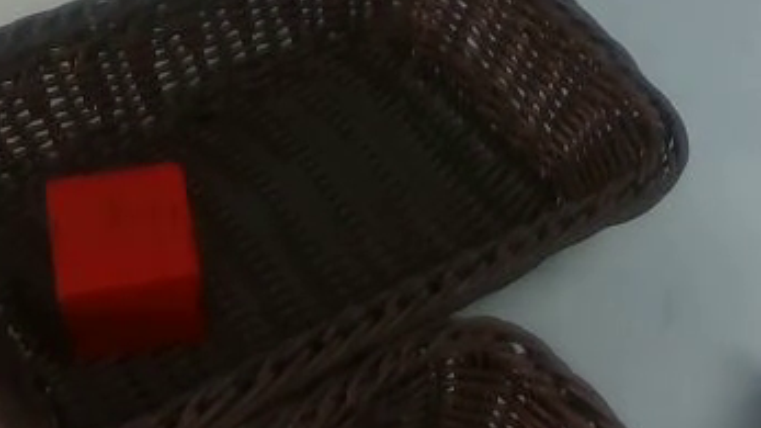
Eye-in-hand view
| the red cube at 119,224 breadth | 4.9 cm |
